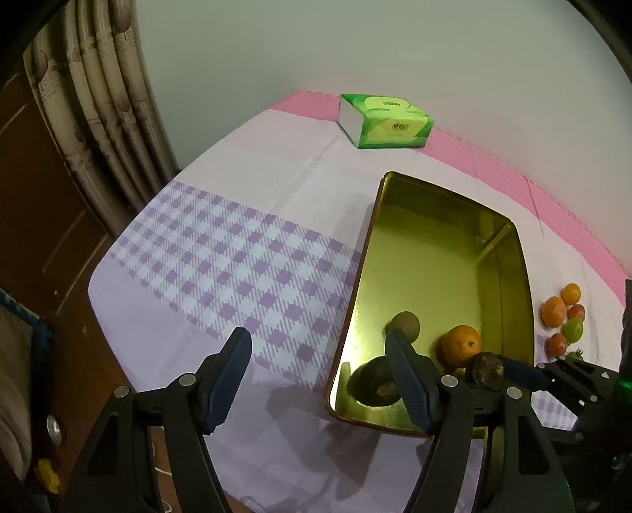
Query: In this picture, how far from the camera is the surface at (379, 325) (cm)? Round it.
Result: That's 20 cm.
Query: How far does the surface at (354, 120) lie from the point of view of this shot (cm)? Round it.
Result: 32 cm from the camera.
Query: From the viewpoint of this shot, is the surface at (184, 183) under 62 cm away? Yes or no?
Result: yes
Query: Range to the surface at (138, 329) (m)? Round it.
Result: Roughly 0.18 m.
